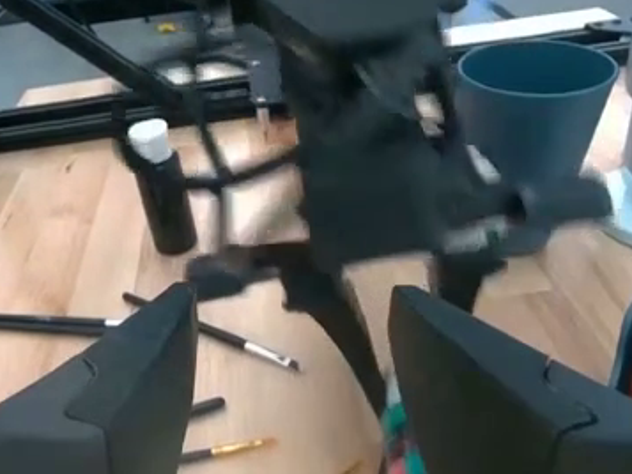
Q1. To drag the white cap located at <149, 138> away from the centre of the photo, which way should it be pulled, left or right?
A1. left

Q2. If the arm must grab whichever item is horizontally nearer the left edge of the image, which does it take, the white cap located at <149, 138> or the dark blue cup?
A2. the white cap

Q3. Would someone who claims the dark blue cup lies left of the image centre be mistaken?
A3. yes

